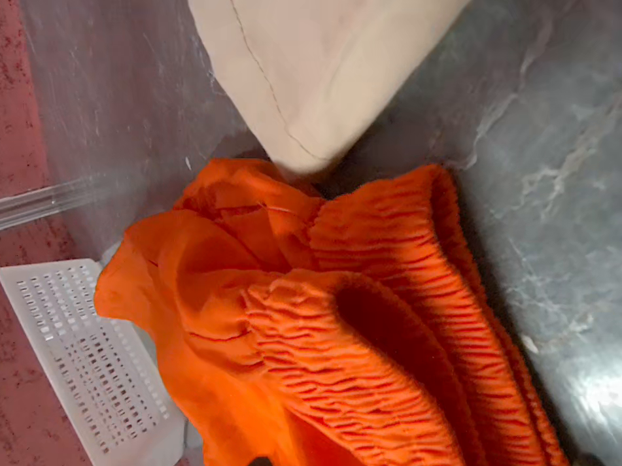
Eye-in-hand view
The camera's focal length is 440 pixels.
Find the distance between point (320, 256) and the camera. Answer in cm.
14.3

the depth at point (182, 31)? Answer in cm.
23.5

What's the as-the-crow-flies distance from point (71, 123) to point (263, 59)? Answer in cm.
43.8

